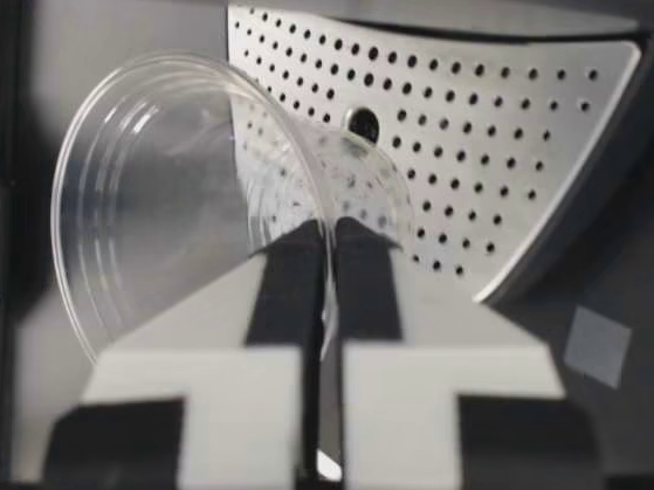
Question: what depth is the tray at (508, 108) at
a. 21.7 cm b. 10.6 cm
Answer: a. 21.7 cm

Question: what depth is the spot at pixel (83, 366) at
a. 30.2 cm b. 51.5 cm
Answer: b. 51.5 cm

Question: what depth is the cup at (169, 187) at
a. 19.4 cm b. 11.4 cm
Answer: a. 19.4 cm

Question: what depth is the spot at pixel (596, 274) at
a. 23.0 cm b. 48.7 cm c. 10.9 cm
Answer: a. 23.0 cm

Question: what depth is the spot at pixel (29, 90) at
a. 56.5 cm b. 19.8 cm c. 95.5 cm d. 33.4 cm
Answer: a. 56.5 cm

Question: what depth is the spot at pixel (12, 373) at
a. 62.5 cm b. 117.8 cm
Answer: a. 62.5 cm

